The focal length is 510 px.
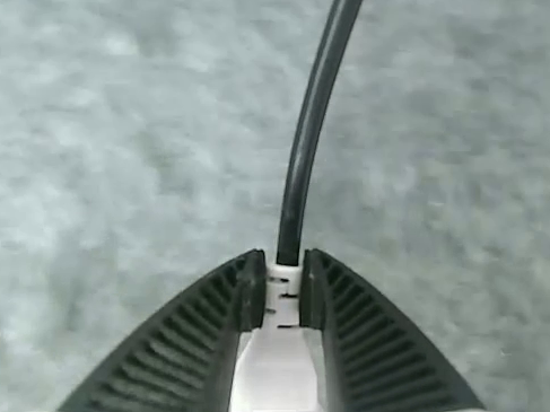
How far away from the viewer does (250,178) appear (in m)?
0.154

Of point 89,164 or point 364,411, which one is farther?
point 89,164

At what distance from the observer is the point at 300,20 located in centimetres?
15.2

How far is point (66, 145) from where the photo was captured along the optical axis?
0.503 feet

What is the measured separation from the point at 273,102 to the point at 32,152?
7.2cm

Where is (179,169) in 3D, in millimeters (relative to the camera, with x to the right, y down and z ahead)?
(-29, -11, 154)

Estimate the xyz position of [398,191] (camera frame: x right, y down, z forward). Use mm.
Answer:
(38, -4, 155)

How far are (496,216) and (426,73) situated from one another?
0.160ft

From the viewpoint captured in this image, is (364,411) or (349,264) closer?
(364,411)

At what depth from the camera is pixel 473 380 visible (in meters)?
0.158

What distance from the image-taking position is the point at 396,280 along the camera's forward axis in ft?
0.511

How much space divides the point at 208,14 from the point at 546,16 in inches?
4.08

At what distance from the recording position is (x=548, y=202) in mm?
155

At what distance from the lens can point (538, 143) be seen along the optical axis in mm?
154

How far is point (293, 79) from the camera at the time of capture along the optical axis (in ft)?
0.500

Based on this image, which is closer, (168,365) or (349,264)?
(168,365)

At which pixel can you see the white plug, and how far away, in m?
(276, 367), 0.127 m

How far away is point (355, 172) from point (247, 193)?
3.3 centimetres
